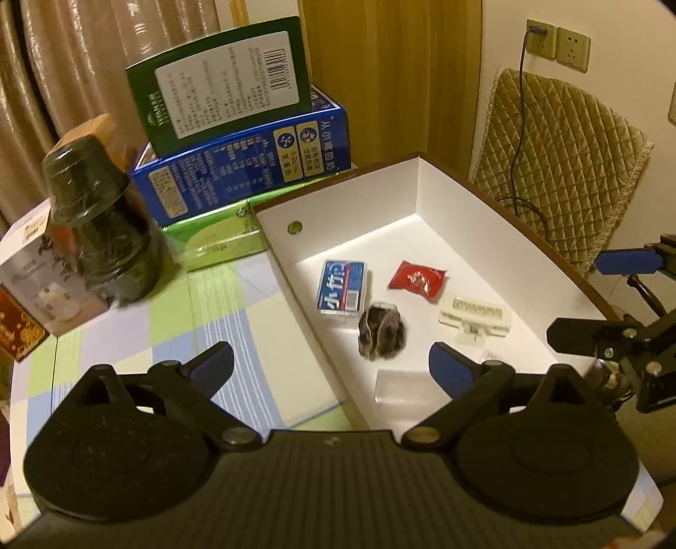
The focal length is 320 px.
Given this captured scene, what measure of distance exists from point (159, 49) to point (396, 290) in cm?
125.1

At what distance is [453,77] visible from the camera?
65.5 cm

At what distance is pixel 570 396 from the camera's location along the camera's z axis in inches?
2.51

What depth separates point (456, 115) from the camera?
2.447 ft

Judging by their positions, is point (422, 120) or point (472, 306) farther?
point (422, 120)

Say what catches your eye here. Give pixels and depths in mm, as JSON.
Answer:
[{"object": "counter", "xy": [127, 338], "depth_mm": 386}, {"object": "white box", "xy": [338, 199], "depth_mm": 403}]

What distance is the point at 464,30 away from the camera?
0.568 metres

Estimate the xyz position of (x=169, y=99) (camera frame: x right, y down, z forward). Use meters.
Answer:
(-0.182, -0.191, 0.282)

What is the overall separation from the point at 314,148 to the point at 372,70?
32.8cm

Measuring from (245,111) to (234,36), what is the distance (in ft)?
0.308

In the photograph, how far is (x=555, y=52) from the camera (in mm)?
448

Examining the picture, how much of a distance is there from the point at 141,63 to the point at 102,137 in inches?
4.44

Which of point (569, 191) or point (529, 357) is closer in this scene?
point (529, 357)

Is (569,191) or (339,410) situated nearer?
(339,410)

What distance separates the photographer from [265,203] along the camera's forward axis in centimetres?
35.7

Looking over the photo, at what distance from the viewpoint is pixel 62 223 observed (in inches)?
11.26

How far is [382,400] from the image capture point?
0.293m

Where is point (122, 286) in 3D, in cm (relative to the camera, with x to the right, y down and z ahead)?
(-30.6, 2.6, 38.8)
